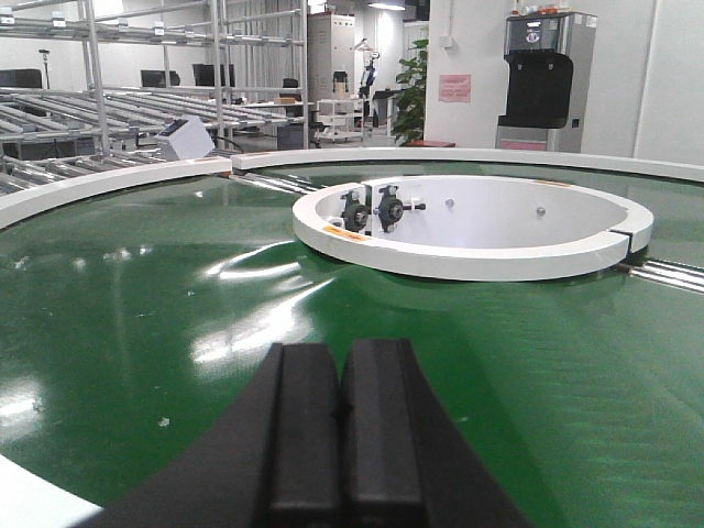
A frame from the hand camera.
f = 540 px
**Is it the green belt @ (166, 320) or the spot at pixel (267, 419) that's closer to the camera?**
spot at pixel (267, 419)

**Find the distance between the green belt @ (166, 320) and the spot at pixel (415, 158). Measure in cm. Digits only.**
122.8

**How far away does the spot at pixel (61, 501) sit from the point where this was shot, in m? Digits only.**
0.279

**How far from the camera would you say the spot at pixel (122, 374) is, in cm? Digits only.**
47.5

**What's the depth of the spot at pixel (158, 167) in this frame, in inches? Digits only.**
52.1

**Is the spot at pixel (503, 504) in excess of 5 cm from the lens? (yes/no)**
Yes.

